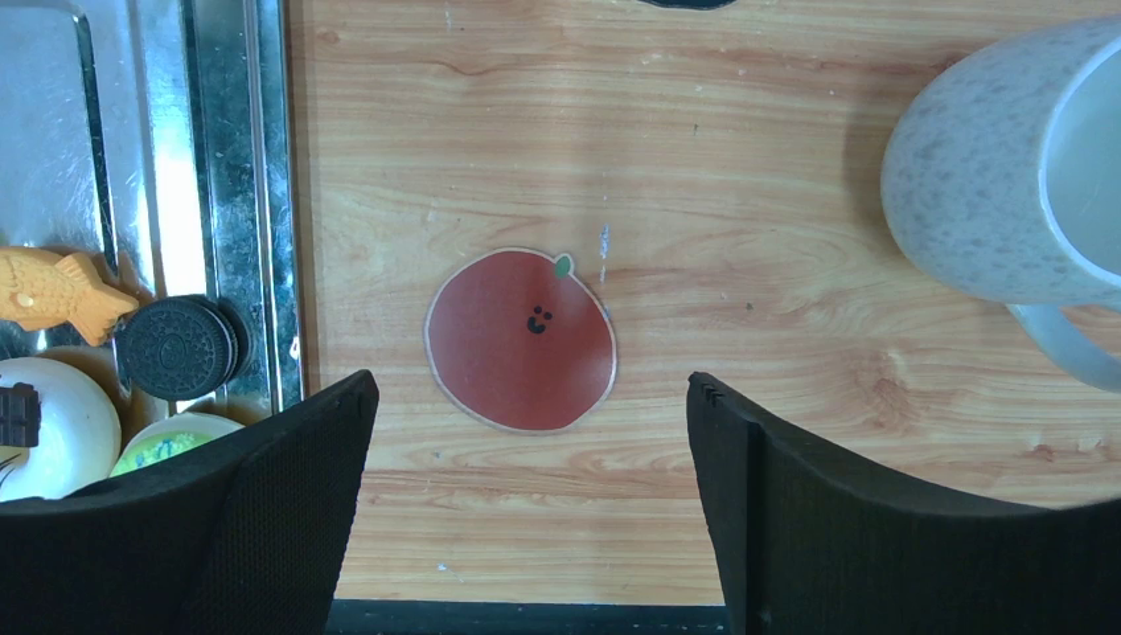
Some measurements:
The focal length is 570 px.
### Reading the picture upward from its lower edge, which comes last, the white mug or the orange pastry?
the white mug

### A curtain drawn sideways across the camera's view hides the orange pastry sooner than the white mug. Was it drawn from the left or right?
left

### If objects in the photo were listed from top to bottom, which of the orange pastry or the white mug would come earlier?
the white mug

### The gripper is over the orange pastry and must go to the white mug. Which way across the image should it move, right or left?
right

